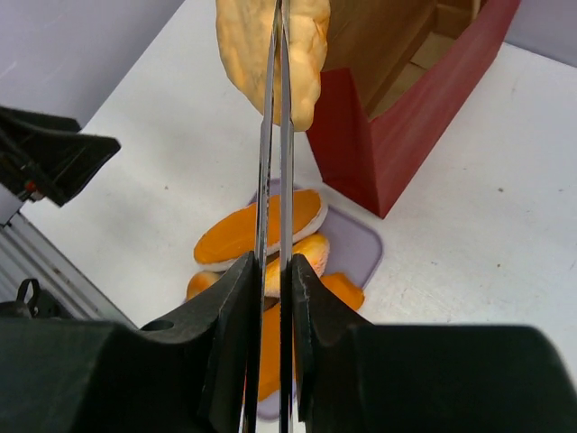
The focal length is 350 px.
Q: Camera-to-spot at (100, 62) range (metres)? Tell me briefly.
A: About 0.710 m from the camera.
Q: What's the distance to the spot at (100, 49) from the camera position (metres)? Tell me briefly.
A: Around 0.697 m.
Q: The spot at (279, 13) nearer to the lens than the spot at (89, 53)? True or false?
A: true
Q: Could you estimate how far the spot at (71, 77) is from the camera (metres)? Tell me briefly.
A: 0.679 m from the camera.
